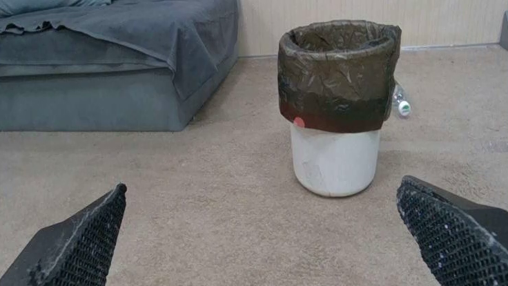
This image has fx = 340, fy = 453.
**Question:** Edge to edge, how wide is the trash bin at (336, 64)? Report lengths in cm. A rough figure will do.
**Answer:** 23 cm

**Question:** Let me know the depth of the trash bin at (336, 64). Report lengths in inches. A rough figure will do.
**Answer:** 25 in

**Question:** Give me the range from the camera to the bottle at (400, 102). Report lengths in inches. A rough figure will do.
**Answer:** 40 in

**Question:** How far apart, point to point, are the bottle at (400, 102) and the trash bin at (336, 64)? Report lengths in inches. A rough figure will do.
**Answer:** 20 in

